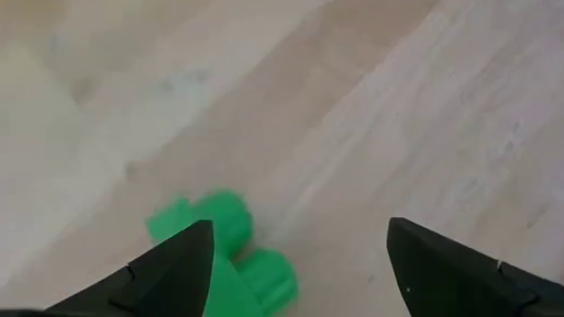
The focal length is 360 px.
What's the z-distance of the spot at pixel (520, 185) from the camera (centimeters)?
19.4 cm.
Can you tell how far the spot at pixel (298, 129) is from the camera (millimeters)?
186 mm.
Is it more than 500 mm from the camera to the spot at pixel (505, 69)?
Nope.
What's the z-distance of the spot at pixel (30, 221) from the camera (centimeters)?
15.3 cm.
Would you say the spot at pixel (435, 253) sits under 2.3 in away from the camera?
Nope.
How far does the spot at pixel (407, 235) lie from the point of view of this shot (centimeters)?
9.4 cm.
